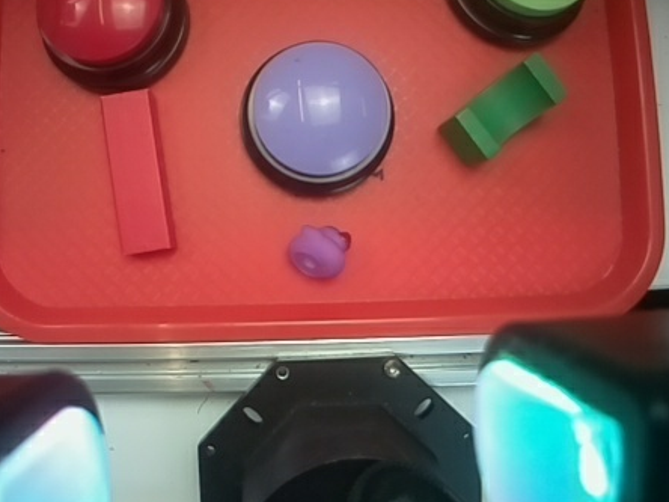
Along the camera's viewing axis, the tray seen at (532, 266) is 322 millimetres out.
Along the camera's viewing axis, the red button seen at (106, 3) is 260 millimetres out.
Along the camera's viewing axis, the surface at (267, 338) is 297 millimetres out.
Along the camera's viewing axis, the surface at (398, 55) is 315 millimetres out.
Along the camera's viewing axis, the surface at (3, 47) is 291 millimetres out.
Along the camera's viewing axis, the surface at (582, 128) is 327 millimetres out.
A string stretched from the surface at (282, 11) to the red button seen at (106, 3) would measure 108 millimetres.
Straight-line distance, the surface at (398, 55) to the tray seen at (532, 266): 159 millimetres.
